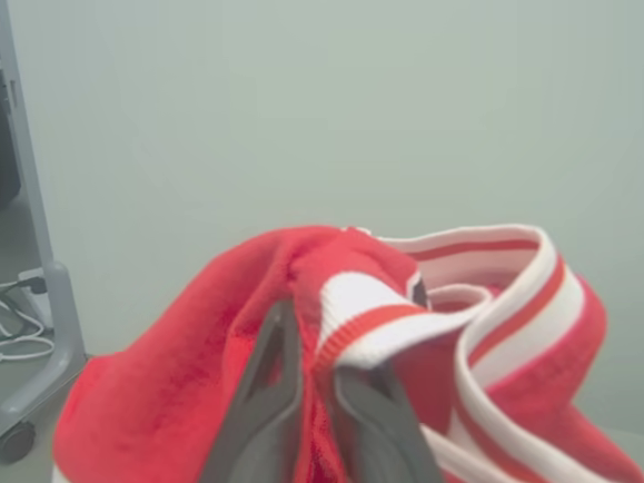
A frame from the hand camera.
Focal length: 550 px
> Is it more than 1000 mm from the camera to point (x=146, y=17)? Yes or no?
no
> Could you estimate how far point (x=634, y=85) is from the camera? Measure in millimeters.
about 511 mm
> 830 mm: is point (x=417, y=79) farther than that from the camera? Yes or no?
no
